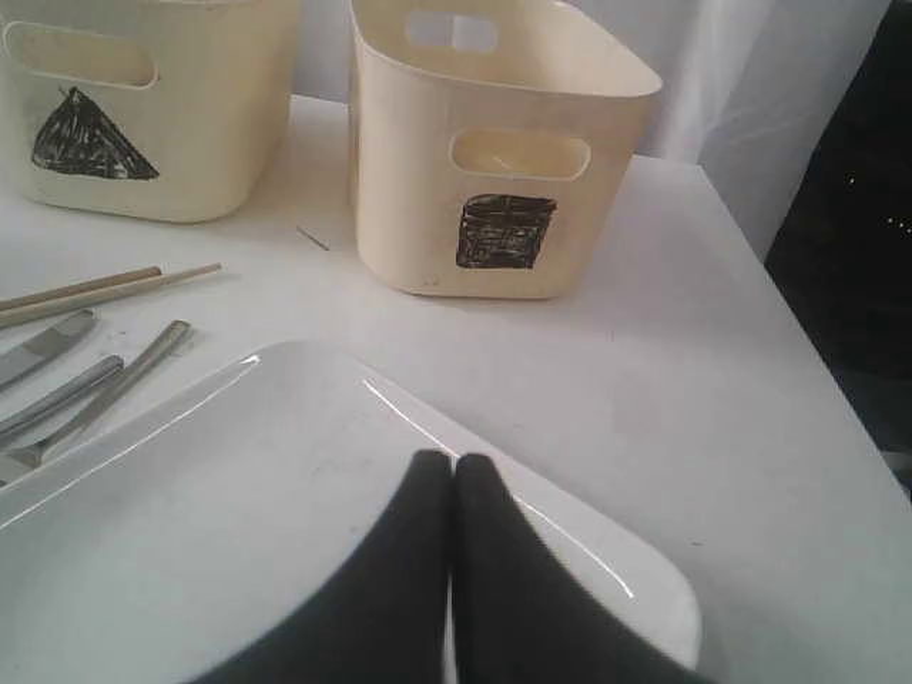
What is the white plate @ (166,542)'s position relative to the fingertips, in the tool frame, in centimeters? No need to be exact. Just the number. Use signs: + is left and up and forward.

(+11, -10, +12)

